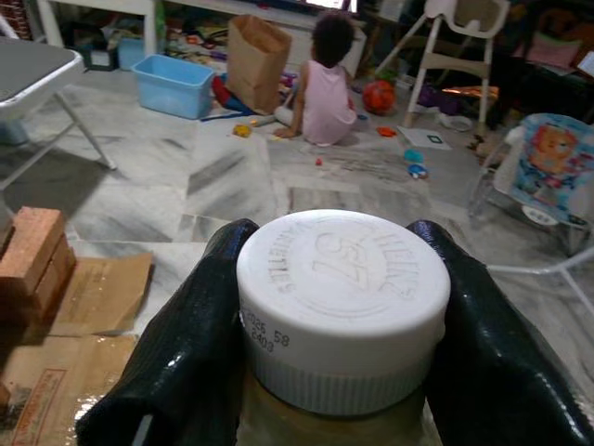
Question: What's the depth to the white-capped jar near (342,301)? Report lengths in meters. Round it. Digits only.
Answer: 0.06

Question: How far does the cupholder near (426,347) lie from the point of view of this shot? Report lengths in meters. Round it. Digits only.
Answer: Not in the image.

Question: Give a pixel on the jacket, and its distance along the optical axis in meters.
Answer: Jacket not visible.

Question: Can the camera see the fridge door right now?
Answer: No.

Question: Estimate how far from the lens pixel (536,190) is. Report lengths in meters. Round it. Digits only.
Answer: 1.55

